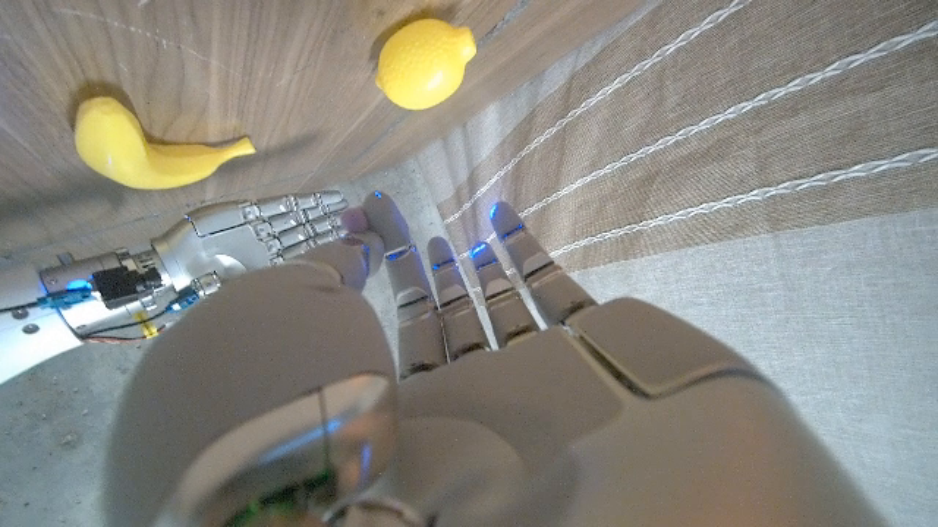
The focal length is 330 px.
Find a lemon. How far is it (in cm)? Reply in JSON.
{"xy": [422, 63], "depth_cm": 23.9}
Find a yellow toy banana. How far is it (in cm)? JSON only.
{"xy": [139, 145], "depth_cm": 22.4}
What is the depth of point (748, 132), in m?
0.40
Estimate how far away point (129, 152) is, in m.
0.22
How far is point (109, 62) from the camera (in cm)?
17.0
